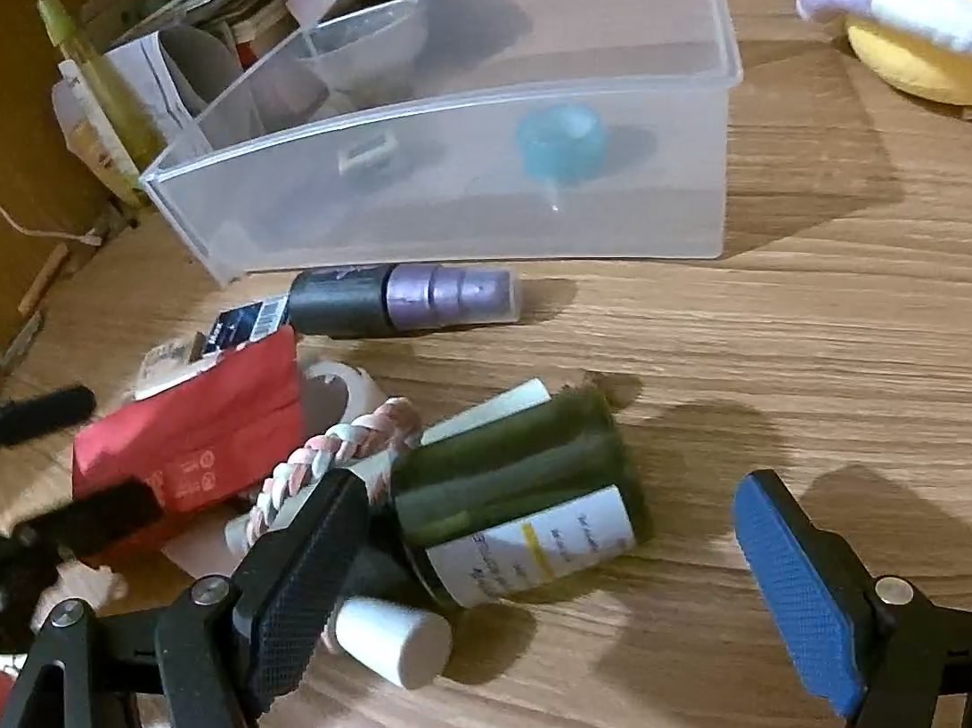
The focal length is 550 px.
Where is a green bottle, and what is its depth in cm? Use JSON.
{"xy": [530, 498], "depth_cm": 10.9}
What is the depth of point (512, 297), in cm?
18.8
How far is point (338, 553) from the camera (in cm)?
9.2
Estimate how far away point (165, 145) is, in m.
0.345
